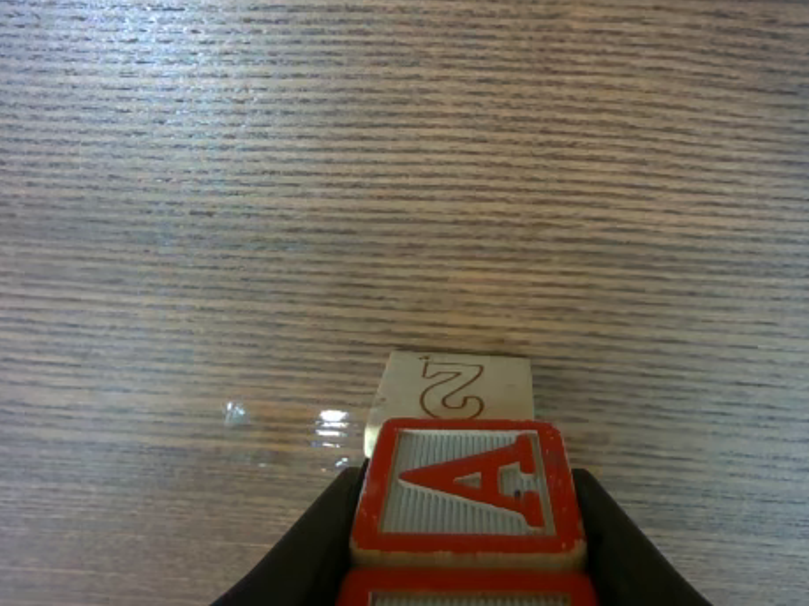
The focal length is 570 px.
The width of the block near (469, 501) is 3 cm.
The block near (469, 501) appears at a camera distance of 8 cm.
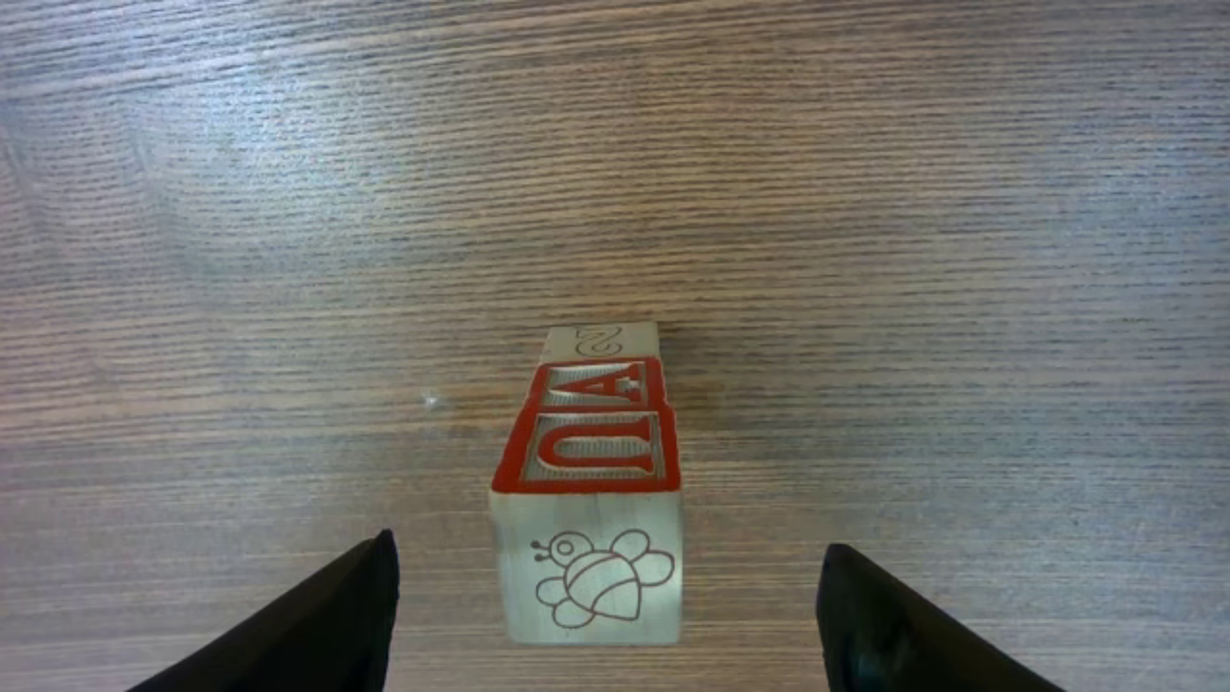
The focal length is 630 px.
The width of the pale wooden cube near (587, 506) is 3 cm.
The pale wooden cube near (587, 506) appears at a camera distance of 10 cm.
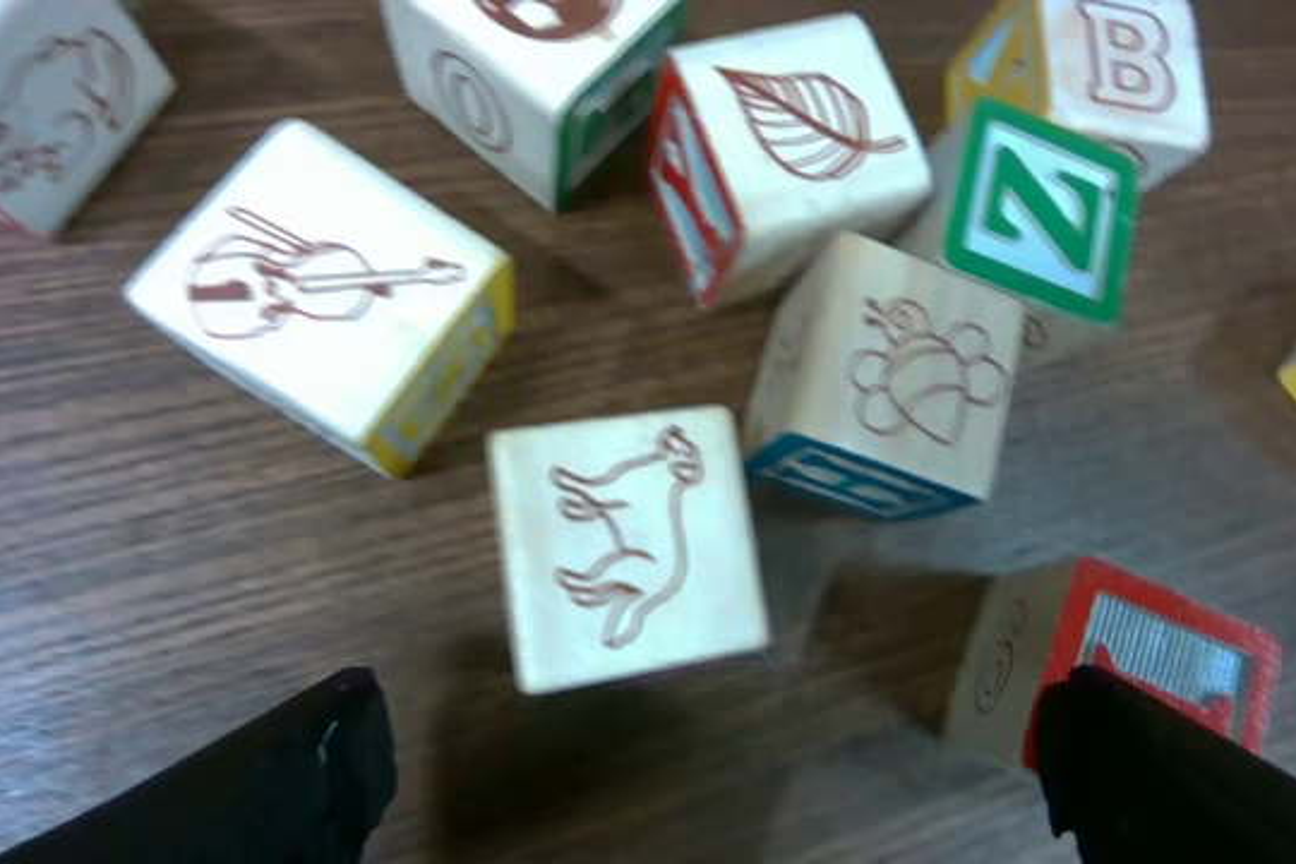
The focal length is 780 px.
The width of the pale cube near (620, 488) is 3 cm.
The violin cube near (318, 284) appears at a camera distance of 9 cm.
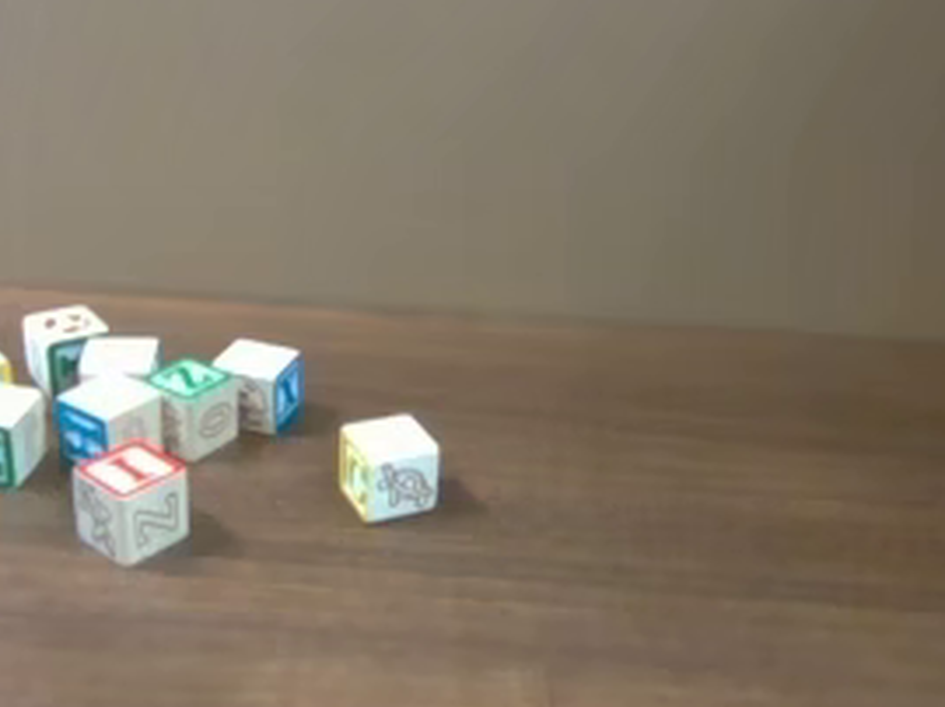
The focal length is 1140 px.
The width of the football cube near (131, 484) is 4 cm.
The pale cube near (386, 449) appears at a camera distance of 44 cm.
